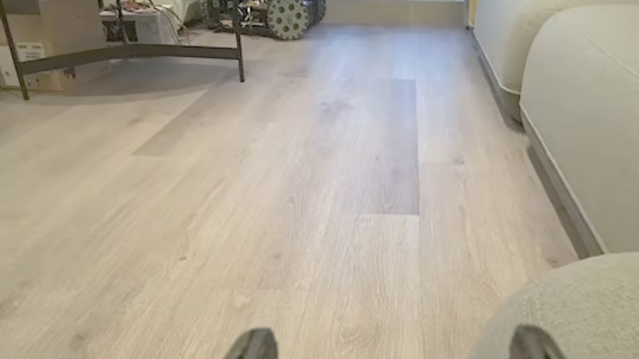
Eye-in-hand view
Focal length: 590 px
**Question:** In terms of depth, which comes first from the camera: point (588, 21) or point (606, 93)? Tell me briefly.
**Answer:** The nearer one is point (606, 93).

**Question:** what is distance between point (13, 250) and point (606, 93)
Round it. Tell me briefly.
**Answer:** ~108 cm

**Question:** ok so point (227, 297) and point (229, 55), which one is further away from the camera in this shot
Tell me briefly.
**Answer:** Point (229, 55) is more distant.

**Question:** Estimate the camera's range to point (187, 19). Round it. Tell me briefly.
**Answer:** 338 cm from the camera.

